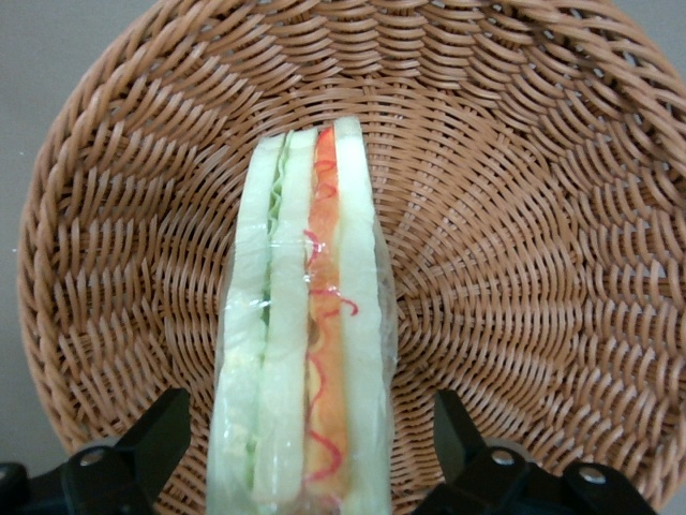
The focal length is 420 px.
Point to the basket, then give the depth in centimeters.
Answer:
[515,269], 20.1 centimeters

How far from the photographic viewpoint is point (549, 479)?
102 millimetres

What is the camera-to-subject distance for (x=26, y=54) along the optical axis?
0.680ft

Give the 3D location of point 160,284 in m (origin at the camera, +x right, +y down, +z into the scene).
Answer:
(-0.096, 0.011, 0.214)

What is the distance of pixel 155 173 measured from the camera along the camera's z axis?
0.191 metres

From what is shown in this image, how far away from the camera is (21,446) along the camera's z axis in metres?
0.253

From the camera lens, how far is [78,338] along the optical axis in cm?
18.9

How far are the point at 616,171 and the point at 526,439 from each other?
14.0cm

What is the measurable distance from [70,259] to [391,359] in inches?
5.84

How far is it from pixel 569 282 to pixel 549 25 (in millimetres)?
115

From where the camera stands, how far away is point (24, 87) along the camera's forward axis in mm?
210

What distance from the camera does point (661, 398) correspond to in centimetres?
17.5

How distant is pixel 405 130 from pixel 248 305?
11.4 centimetres

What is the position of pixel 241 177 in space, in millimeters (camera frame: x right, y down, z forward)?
(-50, -41, 200)

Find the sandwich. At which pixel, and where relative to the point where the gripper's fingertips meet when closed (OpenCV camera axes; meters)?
[306, 322], offset (0.000, -0.035, -0.038)

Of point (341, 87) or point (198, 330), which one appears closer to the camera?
point (341, 87)

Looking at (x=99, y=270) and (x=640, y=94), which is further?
(x=99, y=270)

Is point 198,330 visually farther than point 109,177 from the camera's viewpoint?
Yes

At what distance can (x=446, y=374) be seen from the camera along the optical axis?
0.217m
